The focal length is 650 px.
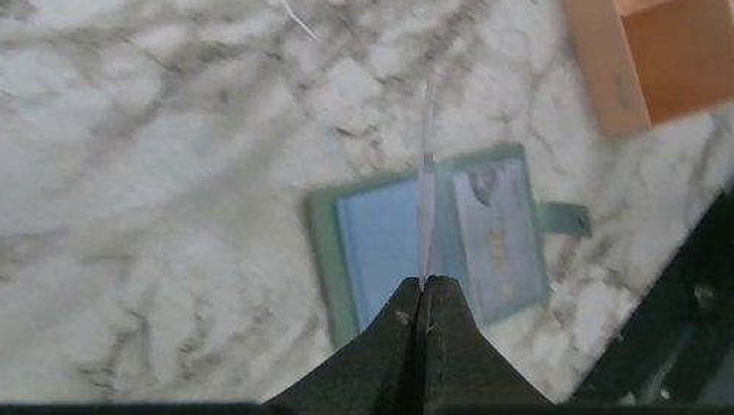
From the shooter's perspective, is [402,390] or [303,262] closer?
[402,390]

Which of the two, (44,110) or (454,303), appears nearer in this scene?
(454,303)

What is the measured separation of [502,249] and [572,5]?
0.18m

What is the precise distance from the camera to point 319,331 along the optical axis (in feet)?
1.09

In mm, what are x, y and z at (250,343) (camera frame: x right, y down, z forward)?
(-53, 64, 312)

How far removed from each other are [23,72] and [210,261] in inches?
4.08

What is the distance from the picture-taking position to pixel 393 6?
0.36 meters

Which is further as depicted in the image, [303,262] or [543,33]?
[543,33]

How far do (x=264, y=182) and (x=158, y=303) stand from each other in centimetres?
7.2

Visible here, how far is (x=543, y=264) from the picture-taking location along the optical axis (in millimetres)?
416

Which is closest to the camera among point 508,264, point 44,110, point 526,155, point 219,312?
point 44,110

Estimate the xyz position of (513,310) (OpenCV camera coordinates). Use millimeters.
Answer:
(92, 65, 400)

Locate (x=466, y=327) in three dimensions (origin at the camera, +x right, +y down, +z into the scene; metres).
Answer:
(0.017, 0.020, 0.108)

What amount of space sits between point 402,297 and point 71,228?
0.19 m

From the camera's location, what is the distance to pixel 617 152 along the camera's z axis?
479 mm

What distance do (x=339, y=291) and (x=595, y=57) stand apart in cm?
25.1

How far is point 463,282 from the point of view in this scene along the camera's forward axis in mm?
376

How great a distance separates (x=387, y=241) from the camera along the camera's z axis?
0.35m

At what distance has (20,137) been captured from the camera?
10.41 inches

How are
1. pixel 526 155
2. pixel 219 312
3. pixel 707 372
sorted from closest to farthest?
pixel 219 312, pixel 526 155, pixel 707 372

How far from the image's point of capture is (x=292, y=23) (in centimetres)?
32.8

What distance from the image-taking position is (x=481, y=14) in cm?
40.1

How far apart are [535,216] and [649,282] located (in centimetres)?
15.6
